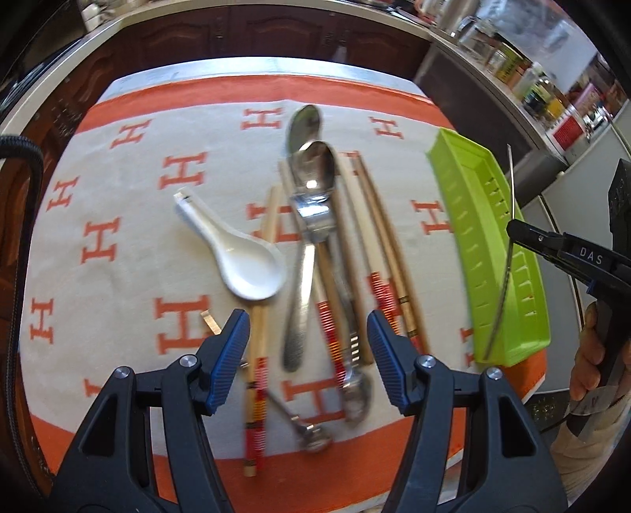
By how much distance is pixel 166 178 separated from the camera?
205 millimetres

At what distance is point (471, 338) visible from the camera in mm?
198

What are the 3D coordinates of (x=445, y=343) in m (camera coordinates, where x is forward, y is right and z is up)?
(0.191, 0.129, -0.092)

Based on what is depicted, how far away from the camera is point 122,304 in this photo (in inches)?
5.91

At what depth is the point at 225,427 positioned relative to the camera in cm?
13.1

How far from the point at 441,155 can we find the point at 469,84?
609 mm

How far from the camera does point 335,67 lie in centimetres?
38.6

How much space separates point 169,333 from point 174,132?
0.224 metres

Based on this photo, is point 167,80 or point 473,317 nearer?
point 473,317

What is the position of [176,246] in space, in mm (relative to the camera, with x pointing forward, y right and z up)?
(181, -111, 1)

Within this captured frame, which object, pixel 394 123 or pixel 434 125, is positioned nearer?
pixel 394 123

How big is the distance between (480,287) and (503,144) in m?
0.600

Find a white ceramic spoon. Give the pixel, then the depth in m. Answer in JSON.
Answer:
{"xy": [241, 252], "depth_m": 0.188}

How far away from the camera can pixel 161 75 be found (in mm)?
291

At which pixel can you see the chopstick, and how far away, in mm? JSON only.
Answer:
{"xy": [505, 284], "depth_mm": 168}

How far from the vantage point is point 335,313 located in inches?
7.12

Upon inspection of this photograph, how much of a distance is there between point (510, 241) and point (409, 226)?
0.110m

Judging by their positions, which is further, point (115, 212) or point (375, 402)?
point (115, 212)

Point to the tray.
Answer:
[493, 244]

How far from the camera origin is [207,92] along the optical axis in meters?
0.275
